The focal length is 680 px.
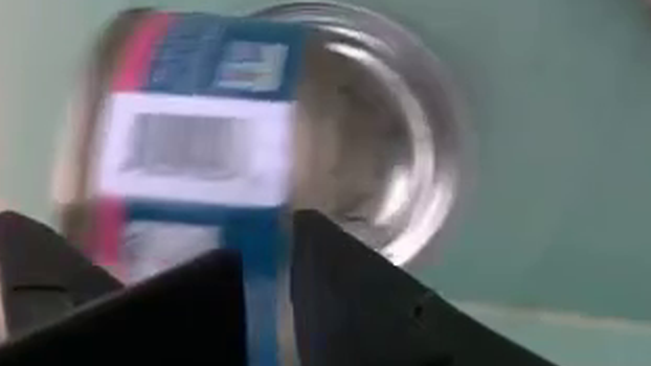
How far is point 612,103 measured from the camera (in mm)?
205

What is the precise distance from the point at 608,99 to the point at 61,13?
179 millimetres

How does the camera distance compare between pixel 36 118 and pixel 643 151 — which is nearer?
pixel 643 151

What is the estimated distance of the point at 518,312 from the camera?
226 millimetres

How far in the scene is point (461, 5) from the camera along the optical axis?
8.04 inches

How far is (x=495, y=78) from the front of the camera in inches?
8.20

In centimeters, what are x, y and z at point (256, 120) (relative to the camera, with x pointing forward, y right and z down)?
(10.9, -1.1, -1.0)

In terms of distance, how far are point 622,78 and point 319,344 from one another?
15.0cm

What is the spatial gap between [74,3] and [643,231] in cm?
19.6

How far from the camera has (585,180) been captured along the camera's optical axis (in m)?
0.212

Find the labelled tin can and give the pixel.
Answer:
(195, 180)

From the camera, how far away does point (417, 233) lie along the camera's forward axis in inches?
8.58

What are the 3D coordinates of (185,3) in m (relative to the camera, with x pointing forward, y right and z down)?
(0.218, -0.047, -0.060)

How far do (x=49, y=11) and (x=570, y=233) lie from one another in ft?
0.614

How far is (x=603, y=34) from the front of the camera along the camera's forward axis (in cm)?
20.0

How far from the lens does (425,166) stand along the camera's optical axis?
213 mm

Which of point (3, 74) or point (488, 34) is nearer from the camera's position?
point (488, 34)
